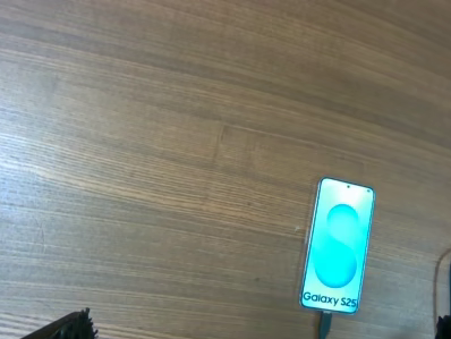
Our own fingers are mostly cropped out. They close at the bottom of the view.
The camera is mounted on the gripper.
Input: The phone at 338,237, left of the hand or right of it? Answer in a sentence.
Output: Aligning the TCP with the phone at 338,237 requires a shift to the right.
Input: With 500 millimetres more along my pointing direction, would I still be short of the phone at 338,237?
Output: No.
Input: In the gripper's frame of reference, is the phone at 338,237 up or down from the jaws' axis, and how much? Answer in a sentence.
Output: The up/down move of the end effector in its own frame that lines it up with the phone at 338,237 is 144 millimetres down.
